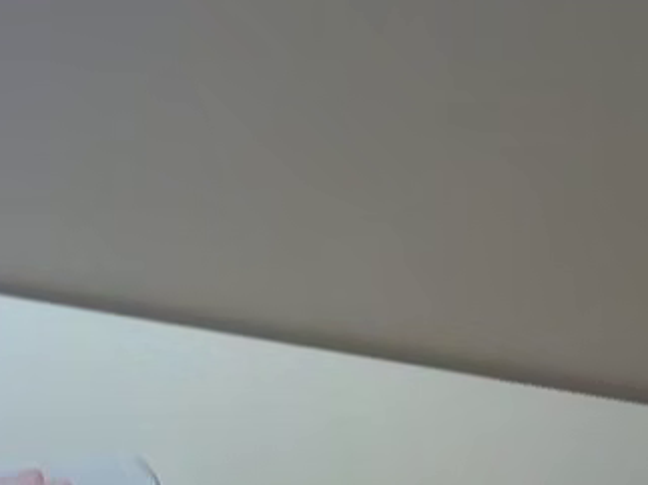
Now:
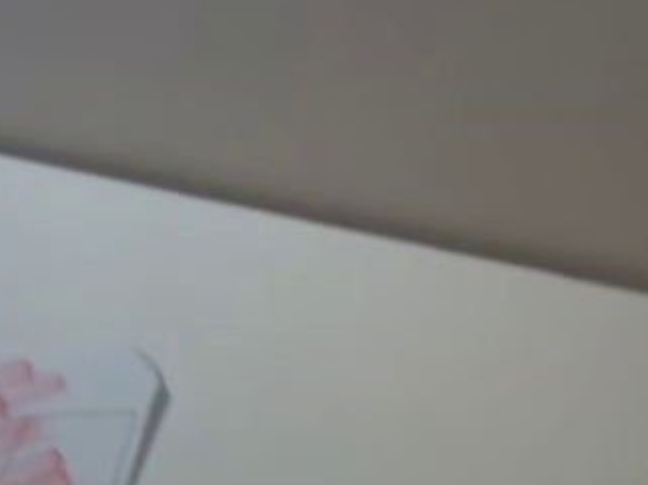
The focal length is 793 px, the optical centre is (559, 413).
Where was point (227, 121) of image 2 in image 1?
[211, 262]
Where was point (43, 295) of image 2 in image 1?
[51, 414]
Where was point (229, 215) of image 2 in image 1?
[211, 340]
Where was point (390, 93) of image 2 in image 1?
[349, 236]
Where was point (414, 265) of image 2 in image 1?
[372, 375]
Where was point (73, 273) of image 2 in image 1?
[76, 394]
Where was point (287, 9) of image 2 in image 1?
[264, 174]
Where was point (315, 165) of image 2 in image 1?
[286, 295]
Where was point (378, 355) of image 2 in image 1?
[344, 452]
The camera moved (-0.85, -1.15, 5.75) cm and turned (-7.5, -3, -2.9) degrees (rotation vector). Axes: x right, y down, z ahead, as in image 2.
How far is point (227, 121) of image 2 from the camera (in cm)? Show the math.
Same point in image 1: (211, 262)
Lens distortion: small
Corrected for the turn = (211, 262) rotated by (7.5, 3, 2.9) degrees = (259, 139)
Shift in x = 259 - 227 = 32 px
Pixels from centre = 259 - 559 = -300 px
Depth = (focal length * move right - pixels from centre * move ahead) / shift = (793 * (-0.85) - (-300) * 5.75) / 32 = (-674.05 - (-1725)) / 32 = 1050.95 / 32 = 32.8 cm
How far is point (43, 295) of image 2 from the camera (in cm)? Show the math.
Same point in image 1: (51, 414)
Lens distortion: too large to triangulate
Estimated depth ≈ 30.9 cm
